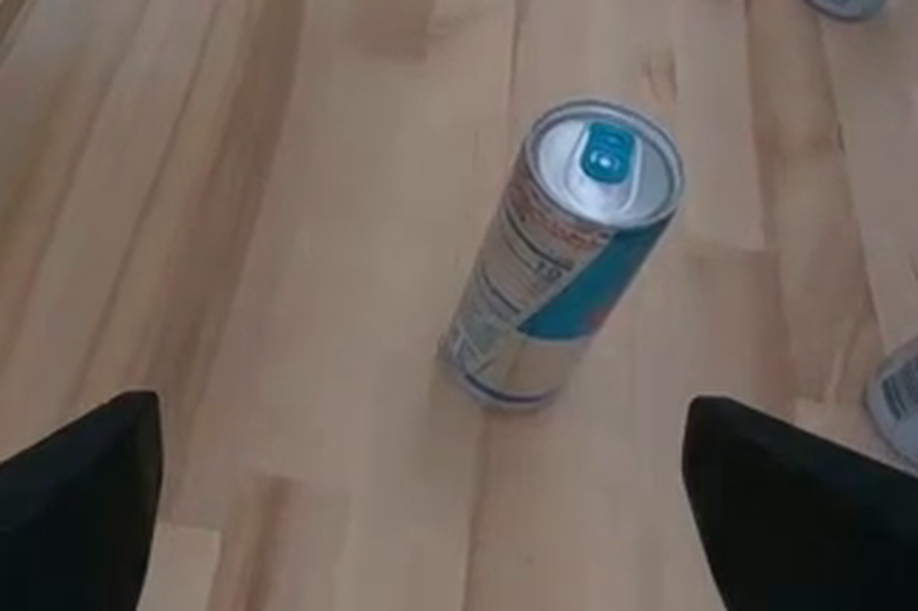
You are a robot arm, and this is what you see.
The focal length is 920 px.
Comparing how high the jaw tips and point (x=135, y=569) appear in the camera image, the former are higher.
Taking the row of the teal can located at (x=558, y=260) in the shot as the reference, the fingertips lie below it.
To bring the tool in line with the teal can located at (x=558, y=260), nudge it right.
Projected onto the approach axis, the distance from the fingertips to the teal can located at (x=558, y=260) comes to 7.2 inches.
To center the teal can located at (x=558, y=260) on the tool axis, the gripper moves 2.0 inches to the right and 1.5 inches down.
